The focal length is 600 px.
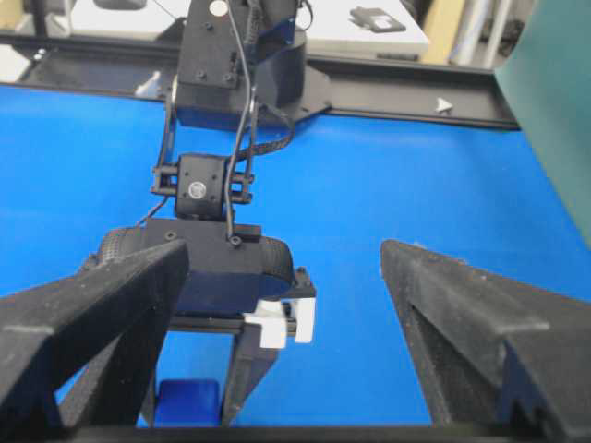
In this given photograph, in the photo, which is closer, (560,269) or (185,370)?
(185,370)

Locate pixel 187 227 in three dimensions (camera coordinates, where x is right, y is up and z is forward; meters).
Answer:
(-0.049, 0.001, 0.285)

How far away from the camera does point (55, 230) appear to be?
569 millimetres

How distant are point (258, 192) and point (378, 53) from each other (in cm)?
62.9

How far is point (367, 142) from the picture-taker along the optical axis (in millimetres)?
748

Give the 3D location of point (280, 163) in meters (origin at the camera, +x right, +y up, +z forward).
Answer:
(-0.013, 0.076, 0.694)

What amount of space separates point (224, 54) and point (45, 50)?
0.66m

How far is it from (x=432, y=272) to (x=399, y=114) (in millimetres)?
708

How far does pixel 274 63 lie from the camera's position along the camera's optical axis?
2.401ft

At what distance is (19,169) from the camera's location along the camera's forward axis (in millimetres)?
635

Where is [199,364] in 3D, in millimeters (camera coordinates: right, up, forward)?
(-72, -105, 468)

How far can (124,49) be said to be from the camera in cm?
89.3

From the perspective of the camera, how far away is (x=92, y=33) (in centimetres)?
106.9

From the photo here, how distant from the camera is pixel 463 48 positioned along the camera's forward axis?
2726mm

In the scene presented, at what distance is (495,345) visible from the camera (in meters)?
0.09

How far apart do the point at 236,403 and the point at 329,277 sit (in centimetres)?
23.2

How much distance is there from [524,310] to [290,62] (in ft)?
2.24

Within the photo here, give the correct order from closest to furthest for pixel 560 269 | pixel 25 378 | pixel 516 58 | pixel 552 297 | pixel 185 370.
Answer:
pixel 25 378
pixel 552 297
pixel 185 370
pixel 560 269
pixel 516 58

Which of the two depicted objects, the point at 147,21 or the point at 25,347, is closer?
the point at 25,347

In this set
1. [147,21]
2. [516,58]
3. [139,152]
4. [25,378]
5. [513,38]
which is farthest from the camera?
[513,38]

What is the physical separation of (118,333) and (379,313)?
1.438 feet

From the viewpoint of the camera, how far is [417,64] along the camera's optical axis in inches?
36.45

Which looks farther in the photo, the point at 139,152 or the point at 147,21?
the point at 147,21
